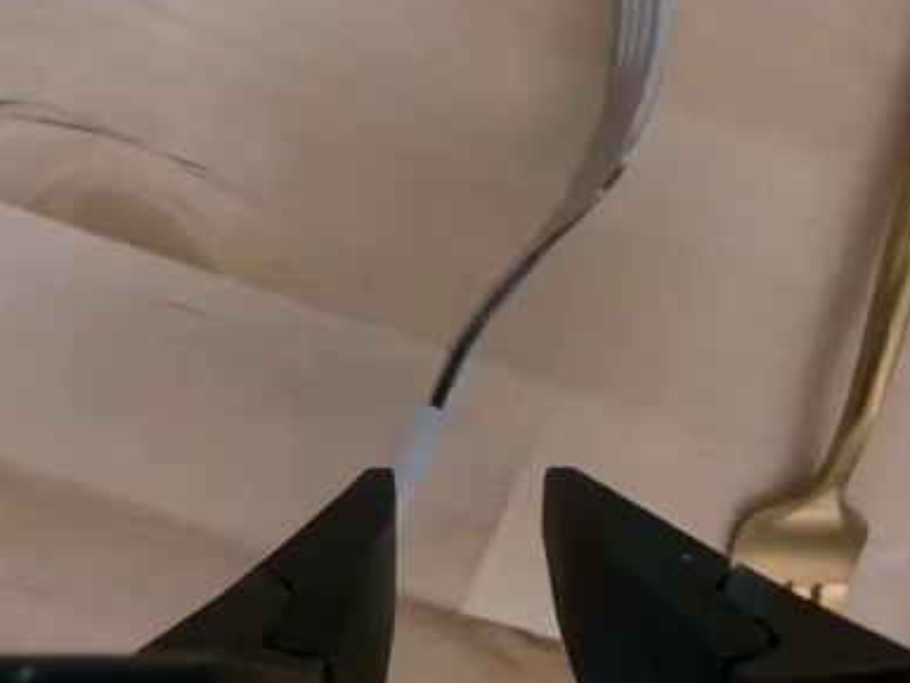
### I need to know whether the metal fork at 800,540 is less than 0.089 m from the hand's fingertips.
yes

